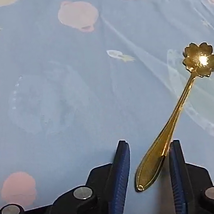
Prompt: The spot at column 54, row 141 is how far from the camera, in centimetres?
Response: 13.2 centimetres

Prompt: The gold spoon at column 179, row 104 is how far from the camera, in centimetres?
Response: 15.0 centimetres

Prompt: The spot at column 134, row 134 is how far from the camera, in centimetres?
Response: 13.7 centimetres

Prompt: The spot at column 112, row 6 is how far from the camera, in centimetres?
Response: 20.2 centimetres

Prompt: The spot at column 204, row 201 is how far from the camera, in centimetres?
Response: 7.3 centimetres

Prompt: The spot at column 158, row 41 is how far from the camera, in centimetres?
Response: 18.1 centimetres

